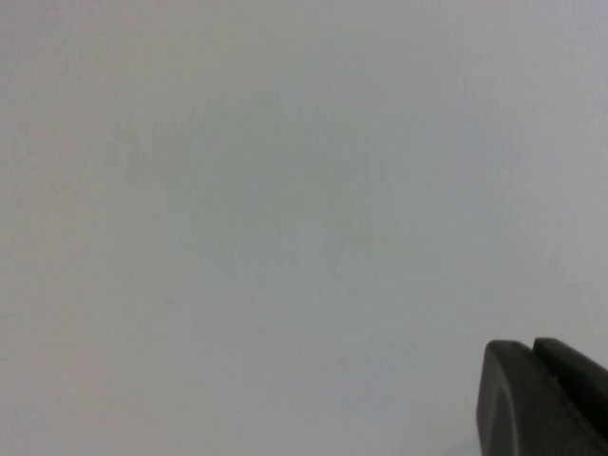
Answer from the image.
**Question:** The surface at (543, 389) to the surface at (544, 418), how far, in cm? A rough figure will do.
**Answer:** 1

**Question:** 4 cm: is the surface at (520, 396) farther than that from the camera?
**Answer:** Yes

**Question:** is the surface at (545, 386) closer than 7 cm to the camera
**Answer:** No

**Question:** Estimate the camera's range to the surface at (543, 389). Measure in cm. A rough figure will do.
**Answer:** 9

